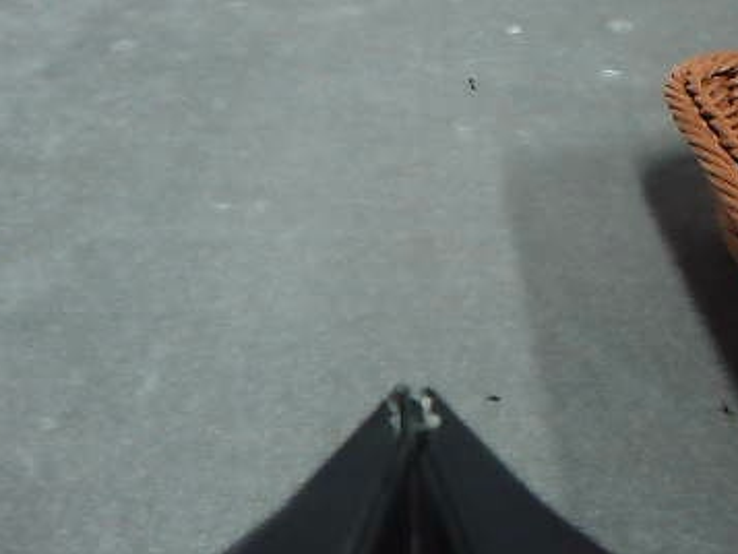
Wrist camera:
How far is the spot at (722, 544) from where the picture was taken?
10.0 inches
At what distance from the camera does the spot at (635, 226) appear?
15.0 inches
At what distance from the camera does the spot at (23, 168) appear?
17.6 inches
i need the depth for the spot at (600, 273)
14.1 inches
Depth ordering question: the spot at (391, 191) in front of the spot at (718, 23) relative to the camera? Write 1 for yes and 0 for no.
1
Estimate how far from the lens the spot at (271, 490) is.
11.0 inches
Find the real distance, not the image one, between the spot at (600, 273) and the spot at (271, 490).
6.1 inches
